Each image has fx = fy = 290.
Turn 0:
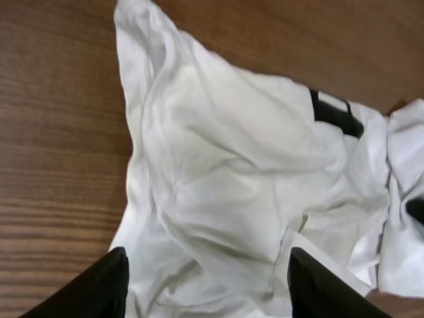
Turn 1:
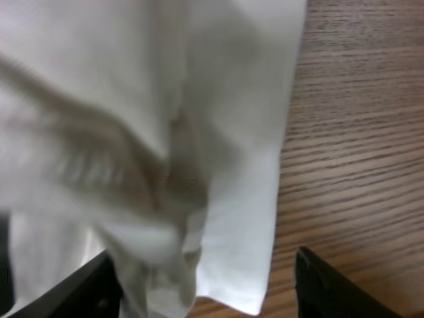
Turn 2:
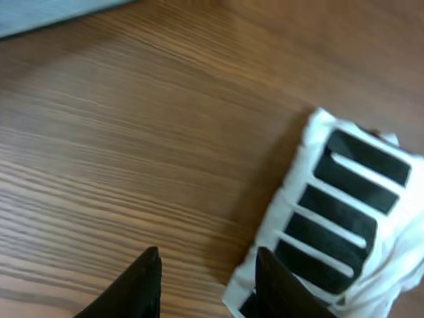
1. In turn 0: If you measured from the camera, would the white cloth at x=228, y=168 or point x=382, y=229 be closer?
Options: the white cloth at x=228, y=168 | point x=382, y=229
the white cloth at x=228, y=168
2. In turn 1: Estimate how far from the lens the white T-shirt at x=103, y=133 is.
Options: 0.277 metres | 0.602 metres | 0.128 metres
0.128 metres
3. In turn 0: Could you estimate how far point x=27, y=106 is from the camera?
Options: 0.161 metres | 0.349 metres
0.161 metres
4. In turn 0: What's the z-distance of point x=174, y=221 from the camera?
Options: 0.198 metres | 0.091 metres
0.198 metres
